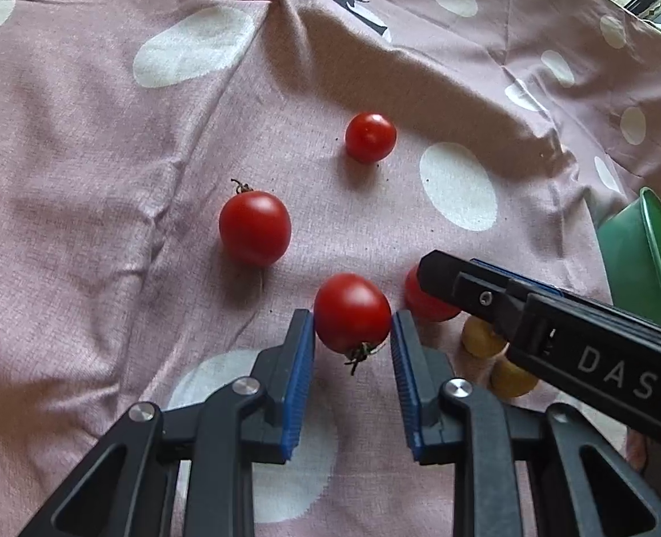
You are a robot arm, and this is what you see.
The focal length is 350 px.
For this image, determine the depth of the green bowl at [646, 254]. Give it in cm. 16.6cm.
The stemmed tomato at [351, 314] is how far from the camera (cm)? 11.4cm.
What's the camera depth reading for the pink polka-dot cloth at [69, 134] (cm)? 11.3cm.
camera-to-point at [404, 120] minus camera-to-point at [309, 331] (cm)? 9.5cm.
